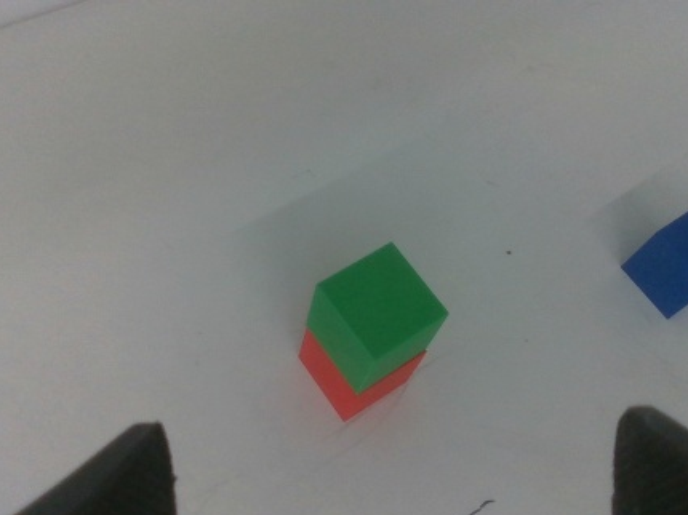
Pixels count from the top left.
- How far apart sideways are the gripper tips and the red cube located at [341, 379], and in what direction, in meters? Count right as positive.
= -0.022
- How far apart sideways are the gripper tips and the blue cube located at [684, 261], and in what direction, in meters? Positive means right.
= +0.204
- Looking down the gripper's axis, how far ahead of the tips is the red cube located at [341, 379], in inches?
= 10.2
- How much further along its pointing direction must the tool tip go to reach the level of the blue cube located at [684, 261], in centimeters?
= 36.2
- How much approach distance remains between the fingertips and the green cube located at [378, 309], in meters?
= 0.227
